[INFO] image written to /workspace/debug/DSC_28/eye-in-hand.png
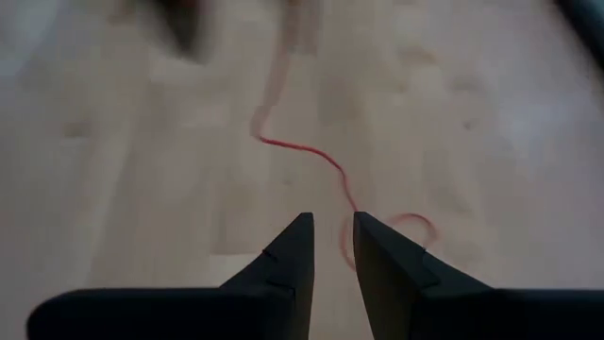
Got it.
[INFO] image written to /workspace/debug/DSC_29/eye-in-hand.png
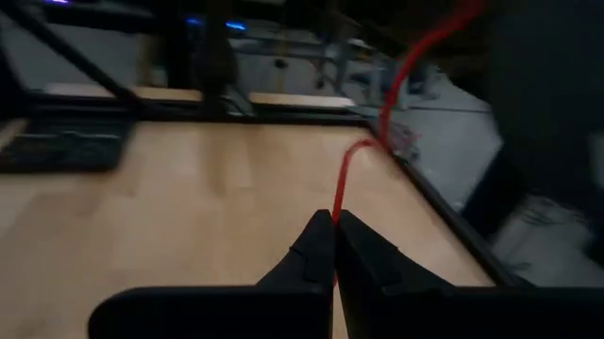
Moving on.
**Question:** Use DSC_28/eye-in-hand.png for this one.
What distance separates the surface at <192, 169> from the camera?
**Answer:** 25.8 centimeters

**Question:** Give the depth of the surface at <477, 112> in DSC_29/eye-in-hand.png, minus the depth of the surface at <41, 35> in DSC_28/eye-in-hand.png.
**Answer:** 314.3 centimeters

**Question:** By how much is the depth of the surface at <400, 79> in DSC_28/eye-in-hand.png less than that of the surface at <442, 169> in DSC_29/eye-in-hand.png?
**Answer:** 199.7 centimeters

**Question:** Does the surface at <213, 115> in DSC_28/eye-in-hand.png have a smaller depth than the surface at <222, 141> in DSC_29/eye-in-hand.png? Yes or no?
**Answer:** yes

